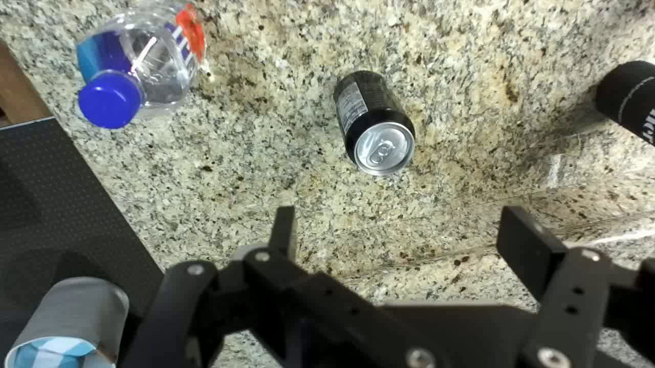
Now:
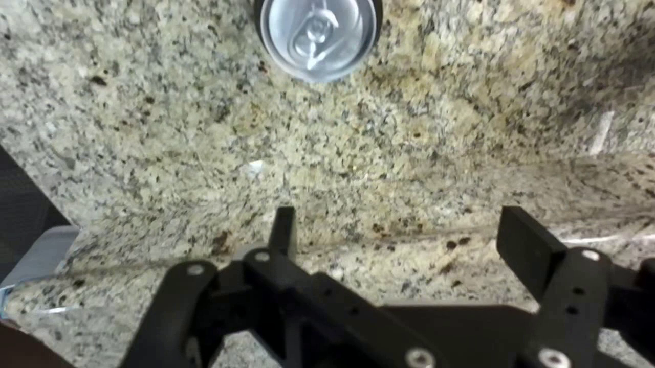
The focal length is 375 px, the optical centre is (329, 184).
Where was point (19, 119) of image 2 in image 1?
[144, 199]
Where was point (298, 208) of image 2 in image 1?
[341, 245]
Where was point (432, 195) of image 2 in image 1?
[437, 228]
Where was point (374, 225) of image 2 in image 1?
[401, 253]
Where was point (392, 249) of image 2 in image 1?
[418, 269]
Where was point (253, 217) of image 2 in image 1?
[310, 255]
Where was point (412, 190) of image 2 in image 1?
[422, 225]
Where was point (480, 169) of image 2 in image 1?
[468, 206]
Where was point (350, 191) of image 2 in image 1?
[378, 229]
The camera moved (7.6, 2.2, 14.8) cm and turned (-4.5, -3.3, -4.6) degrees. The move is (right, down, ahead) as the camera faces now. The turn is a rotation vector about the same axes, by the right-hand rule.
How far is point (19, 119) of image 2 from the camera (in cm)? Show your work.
Match in image 1: (144, 199)
Lens distortion: small
Without the rotation = (144, 199) rotated by (4.5, 3.3, 4.6) degrees = (170, 156)
Parallax in x = 170 − 19 = 151 px
Pixels from centre = 170 − 329 = -159 px
Depth = (focal length × move right − pixels from centre × move ahead) / parallax = (375 × 7.6 − (-159) × 14.8) / 151 = (2850 − (-2353.2)) / 151 = 5203.2 / 151 = 34.5 cm
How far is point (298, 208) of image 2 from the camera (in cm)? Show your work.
Match in image 1: (341, 245)
Lens distortion: small
Without the rotation = (341, 245) rotated by (4.5, 3.3, 4.6) degrees = (359, 217)
Parallax in x = 359 − 298 = 61 px
Pixels from centre = 359 − 329 = 30 px
Depth = (focal length × move right − pixels from centre × move ahead) / parallax = (375 × 7.6 − 30 × 14.8) / 61 = (2850 − 444) / 61 = 2406 / 61 = 39.4 cm
